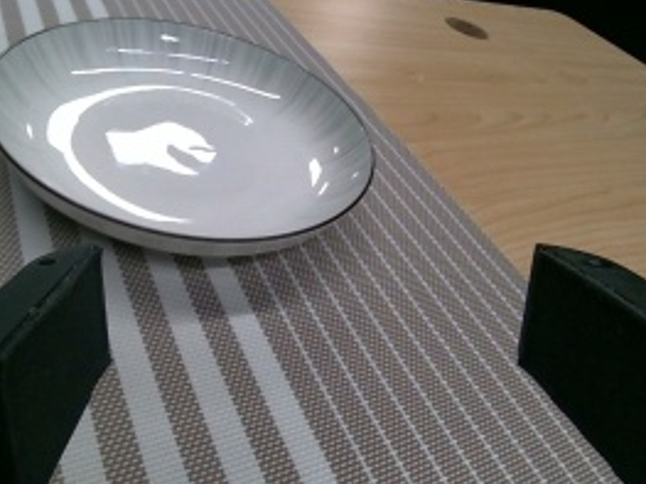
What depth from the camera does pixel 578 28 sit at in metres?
0.711

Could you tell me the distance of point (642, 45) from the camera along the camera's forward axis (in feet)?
3.854

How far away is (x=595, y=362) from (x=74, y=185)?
211mm

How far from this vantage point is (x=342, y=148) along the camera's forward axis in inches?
11.00

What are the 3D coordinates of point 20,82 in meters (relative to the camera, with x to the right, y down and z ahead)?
(-0.138, -0.073, 0.230)

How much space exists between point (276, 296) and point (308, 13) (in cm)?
33.2

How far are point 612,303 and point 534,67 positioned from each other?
20.62 inches

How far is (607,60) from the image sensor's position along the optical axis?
64.4cm

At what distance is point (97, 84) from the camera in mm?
269

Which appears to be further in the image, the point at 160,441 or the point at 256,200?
the point at 256,200

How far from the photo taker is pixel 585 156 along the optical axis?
427mm

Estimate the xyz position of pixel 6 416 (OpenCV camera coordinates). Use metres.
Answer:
(-0.037, 0.020, 0.058)

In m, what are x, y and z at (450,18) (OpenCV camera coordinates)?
(0.134, -0.238, 0.585)

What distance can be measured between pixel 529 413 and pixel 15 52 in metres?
0.271

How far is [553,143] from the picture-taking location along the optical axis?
42.4cm

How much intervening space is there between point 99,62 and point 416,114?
0.711 feet

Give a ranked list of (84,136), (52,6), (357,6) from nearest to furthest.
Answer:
(84,136) < (52,6) < (357,6)

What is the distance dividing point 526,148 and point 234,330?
291 millimetres

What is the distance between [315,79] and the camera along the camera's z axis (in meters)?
0.302

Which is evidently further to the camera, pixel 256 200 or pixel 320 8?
pixel 320 8

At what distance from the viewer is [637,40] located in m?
1.184

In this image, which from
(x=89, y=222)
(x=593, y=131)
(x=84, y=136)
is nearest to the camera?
(x=89, y=222)

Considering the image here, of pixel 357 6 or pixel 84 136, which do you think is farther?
pixel 357 6
